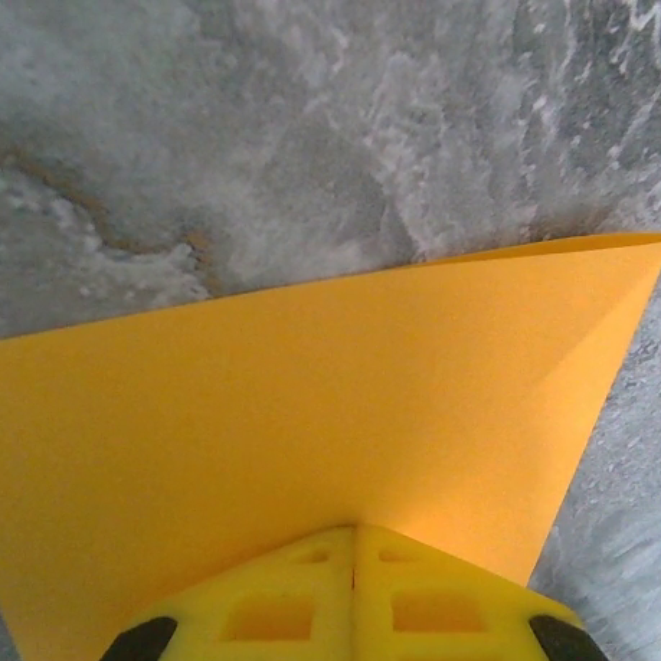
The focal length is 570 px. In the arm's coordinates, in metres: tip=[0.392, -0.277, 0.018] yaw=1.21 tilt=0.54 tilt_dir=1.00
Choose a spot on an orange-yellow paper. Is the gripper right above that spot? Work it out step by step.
Orange-yellow paper: pixel (124, 457)
Where the gripper would land: (346, 555)
Offset right in the image ≈ -0.029 m
Offset up in the image ≈ 0.036 m
Image right, in the arm's axes = (cos(yaw), sin(yaw)) = (cos(1.21), sin(1.21)) = (0.353, 0.936)
Image up, in the arm's axes = (-sin(yaw), cos(yaw)) = (-0.936, 0.353)
Move = offset right * image right + offset up * image up = -0.029 * (0.353, 0.936) + 0.036 * (-0.936, 0.353) = (-0.044, -0.014) m
New position = tip + move = (0.392, -0.277) + (-0.044, -0.014) = (0.348, -0.291) m
Distance to move = sqrt((-0.044)^2 + (-0.014)^2) = 0.046 m
Lined up (within 0.02 m)? 0.046 >= 0.02, so no
